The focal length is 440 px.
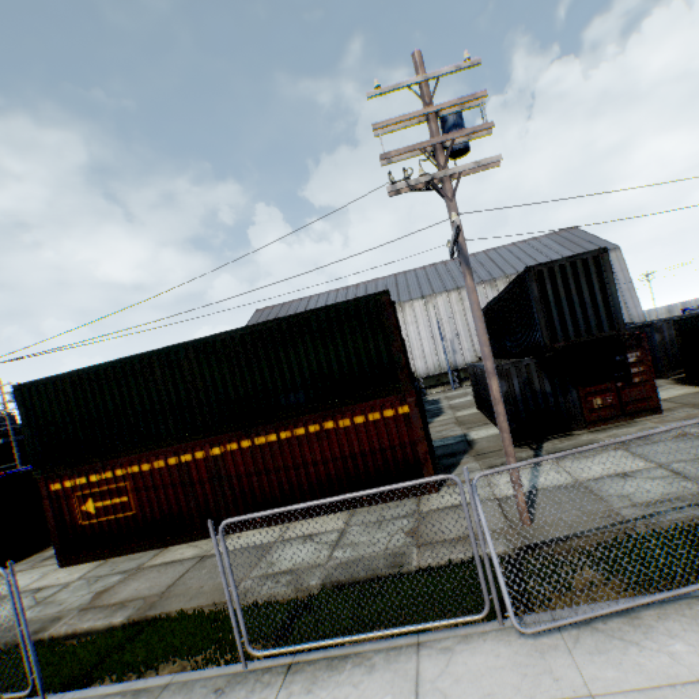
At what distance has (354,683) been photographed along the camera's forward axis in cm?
528

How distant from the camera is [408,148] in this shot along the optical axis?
9.01 metres

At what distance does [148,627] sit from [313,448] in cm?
581

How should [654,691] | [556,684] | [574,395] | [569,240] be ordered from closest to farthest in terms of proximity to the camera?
[654,691] < [556,684] < [574,395] < [569,240]

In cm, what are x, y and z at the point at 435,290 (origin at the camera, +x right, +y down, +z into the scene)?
(1073, -717, 5309)

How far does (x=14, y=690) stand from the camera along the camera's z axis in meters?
7.52

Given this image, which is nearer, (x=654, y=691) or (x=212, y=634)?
(x=654, y=691)

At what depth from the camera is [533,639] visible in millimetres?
5156

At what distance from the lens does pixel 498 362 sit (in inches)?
797

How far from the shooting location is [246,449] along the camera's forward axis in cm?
1321

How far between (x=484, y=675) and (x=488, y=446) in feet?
39.3

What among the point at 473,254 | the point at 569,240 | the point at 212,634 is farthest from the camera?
the point at 473,254

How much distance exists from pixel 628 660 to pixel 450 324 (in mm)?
47714

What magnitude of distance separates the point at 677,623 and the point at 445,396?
36882mm

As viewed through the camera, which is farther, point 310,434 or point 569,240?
point 569,240

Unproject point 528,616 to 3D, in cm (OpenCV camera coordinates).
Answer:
(248, 369, 563)

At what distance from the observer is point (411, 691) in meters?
4.87

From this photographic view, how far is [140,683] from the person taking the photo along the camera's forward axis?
6.56 meters

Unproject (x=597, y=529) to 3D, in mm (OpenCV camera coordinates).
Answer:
(4592, 3323, 7529)

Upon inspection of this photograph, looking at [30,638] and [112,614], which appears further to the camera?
[112,614]

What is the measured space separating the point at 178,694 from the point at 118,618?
404 cm

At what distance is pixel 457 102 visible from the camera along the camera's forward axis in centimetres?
885

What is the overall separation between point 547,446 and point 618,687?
10.7m
